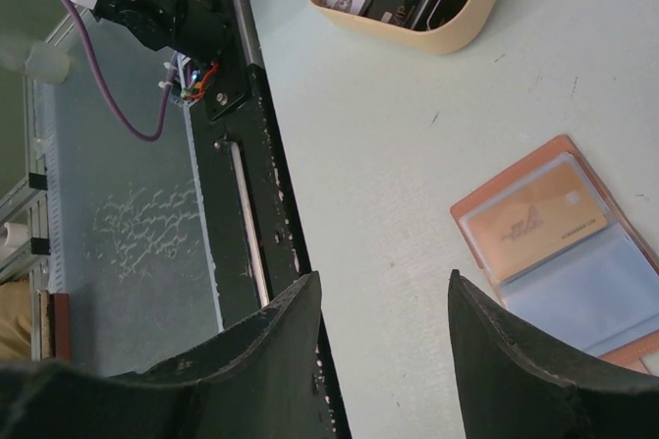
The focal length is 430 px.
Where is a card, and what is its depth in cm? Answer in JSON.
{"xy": [547, 215], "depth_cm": 30.5}
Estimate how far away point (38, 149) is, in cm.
77.1
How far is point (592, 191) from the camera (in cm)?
29.3
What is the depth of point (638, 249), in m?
0.27
